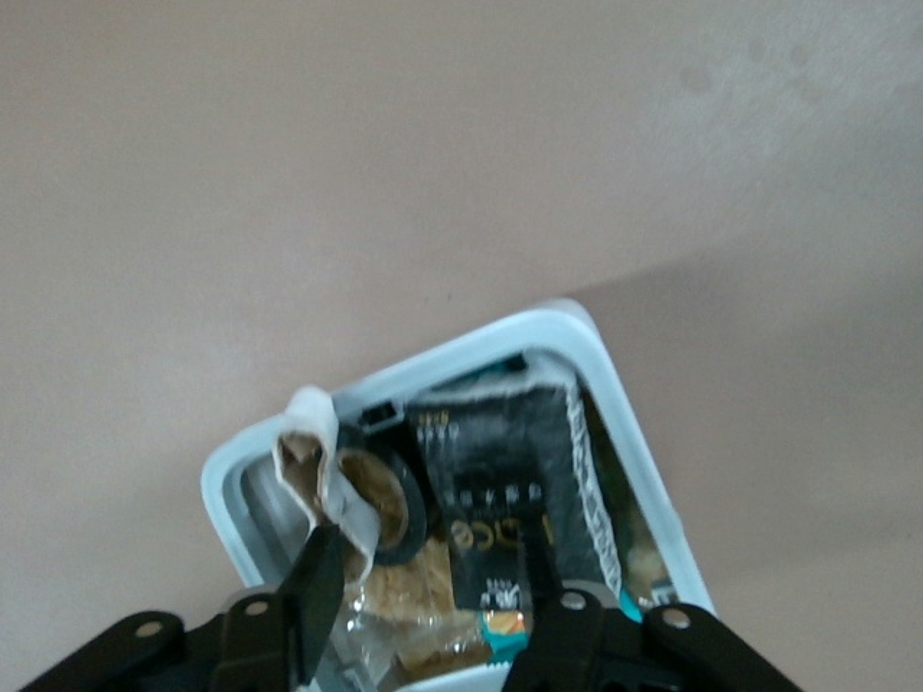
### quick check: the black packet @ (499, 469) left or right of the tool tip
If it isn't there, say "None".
Right.

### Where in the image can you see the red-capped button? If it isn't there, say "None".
None

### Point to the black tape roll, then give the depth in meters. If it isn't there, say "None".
(408, 521), 0.18 metres

